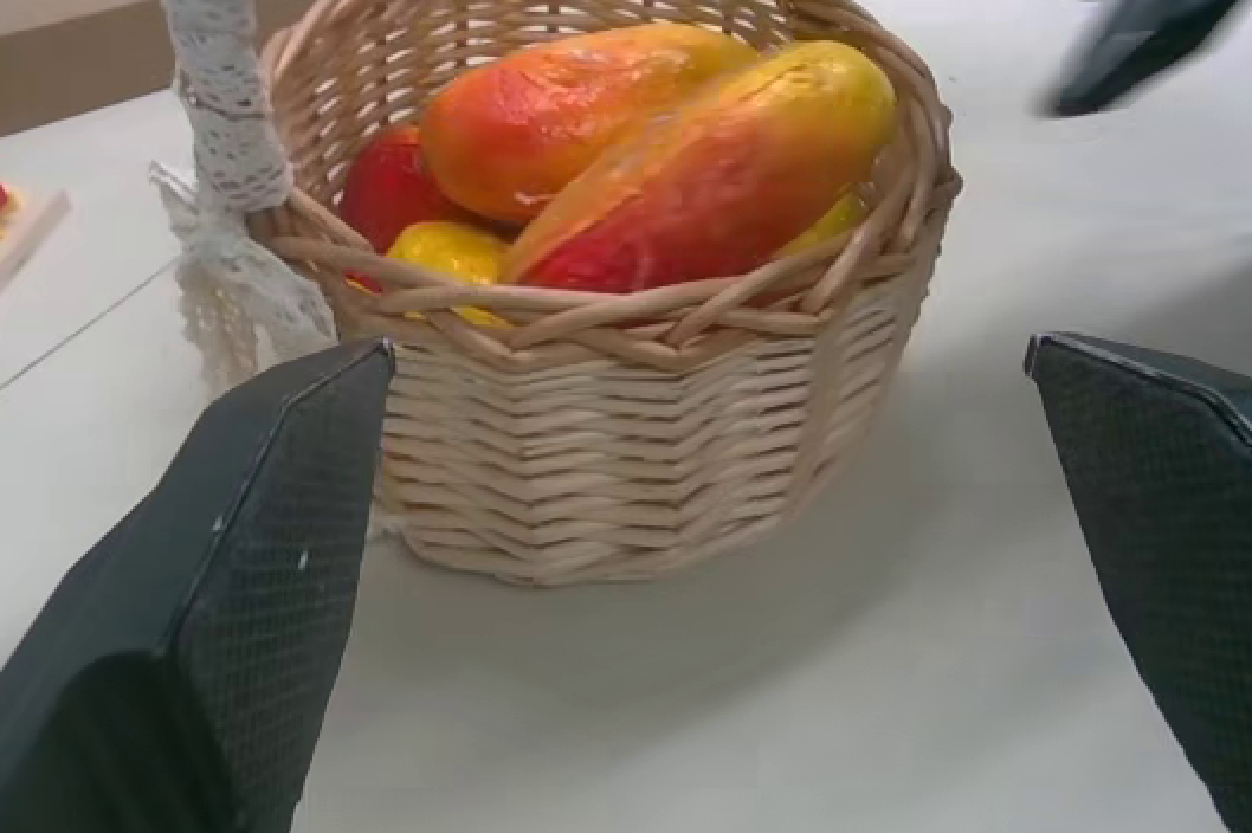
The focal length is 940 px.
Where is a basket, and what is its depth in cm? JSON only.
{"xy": [635, 436], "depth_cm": 20.5}
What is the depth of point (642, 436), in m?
0.204
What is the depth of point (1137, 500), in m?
0.082
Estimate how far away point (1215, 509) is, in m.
0.071
